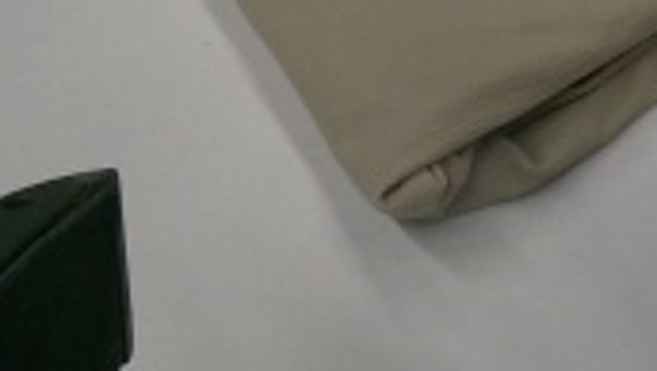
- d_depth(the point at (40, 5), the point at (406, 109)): 7.5 cm
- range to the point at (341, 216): 19.7 cm
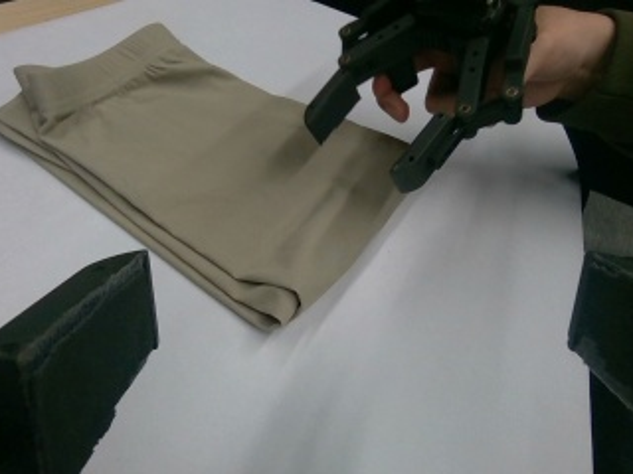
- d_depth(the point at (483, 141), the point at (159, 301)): 18.3 cm
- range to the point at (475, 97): 21.4 cm
